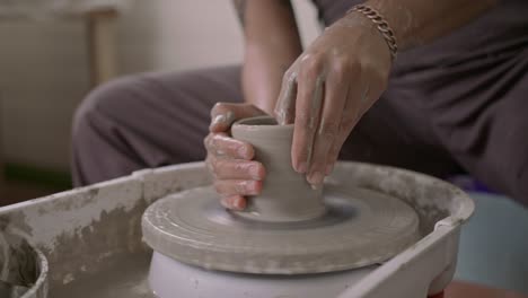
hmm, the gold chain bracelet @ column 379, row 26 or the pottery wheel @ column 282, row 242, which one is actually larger The pottery wheel
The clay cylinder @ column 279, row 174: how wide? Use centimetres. About 7.6 cm
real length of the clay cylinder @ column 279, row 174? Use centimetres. About 11.8 cm
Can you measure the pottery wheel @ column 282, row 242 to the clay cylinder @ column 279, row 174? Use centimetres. About 9.1 cm
